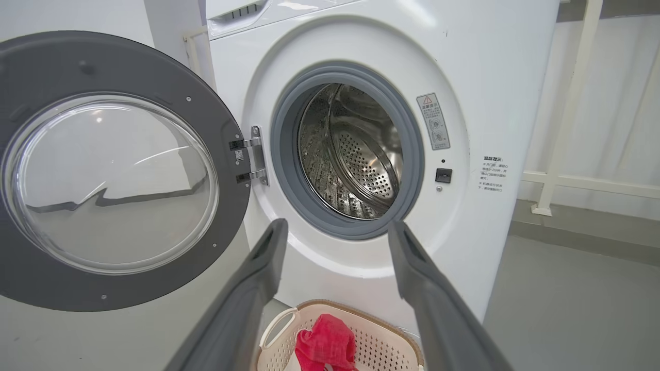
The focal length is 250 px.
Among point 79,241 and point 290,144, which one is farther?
point 290,144

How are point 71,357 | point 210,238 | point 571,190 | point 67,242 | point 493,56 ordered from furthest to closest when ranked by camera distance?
point 571,190 → point 71,357 → point 210,238 → point 67,242 → point 493,56

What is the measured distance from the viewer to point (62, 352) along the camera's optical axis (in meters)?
0.662

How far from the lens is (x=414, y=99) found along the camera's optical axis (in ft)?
1.223

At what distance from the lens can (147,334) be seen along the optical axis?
28.11 inches

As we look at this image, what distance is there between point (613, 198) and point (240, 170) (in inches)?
58.14

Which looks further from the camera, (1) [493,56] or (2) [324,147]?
(2) [324,147]

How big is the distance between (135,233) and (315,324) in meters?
0.369

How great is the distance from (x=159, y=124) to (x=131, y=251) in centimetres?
23.1

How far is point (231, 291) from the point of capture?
7.5 centimetres

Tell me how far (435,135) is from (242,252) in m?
0.893

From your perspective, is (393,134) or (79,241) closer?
(79,241)

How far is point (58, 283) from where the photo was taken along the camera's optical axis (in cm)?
38.8

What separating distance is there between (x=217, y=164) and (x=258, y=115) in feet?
0.468

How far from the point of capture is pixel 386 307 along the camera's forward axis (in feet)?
1.737

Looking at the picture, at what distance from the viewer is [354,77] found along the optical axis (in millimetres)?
407

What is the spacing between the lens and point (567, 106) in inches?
35.87

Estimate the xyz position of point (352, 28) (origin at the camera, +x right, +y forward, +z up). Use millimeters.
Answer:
(36, 380, 271)

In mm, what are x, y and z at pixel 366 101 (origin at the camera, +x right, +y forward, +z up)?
(114, 762, 318)

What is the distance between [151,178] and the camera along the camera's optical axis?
43.0 centimetres

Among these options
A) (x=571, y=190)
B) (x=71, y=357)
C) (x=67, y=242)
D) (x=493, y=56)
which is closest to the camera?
(x=493, y=56)

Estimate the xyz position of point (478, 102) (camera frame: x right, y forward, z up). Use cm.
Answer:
(18.9, 31.6, 13.1)

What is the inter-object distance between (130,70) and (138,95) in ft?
0.123
